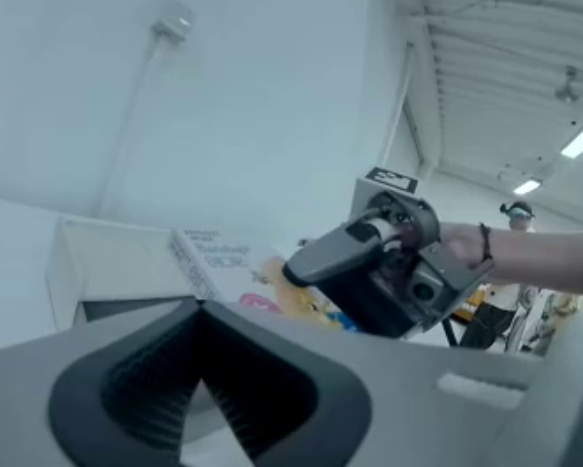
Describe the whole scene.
A dark gripper's jaws fill the bottom of the view, and beyond them are a white box and a package with printed text and a colorful picture. On the right, an arm with a band on the wrist reaches in with a gray and black gripper device. Behind it is a bright room with white walls, ceiling lights and a person in the background.

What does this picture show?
It shows a close view past a gripper's dark jaws toward some packaging and someone's arm with another gripper device, in a white-walled room.

Estimate the camera's range to point [310, 111]. Use cm. Roughly is fine.
Roughly 102 centimetres

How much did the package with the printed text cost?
The photo doesn't show its price, so I can't tell.

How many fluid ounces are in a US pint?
16 fluid ounces

Depth of the package located at [226, 256] from the viewer? Use cm. Roughly is fine.
Roughly 20 centimetres

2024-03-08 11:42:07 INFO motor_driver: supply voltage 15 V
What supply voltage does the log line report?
15 V

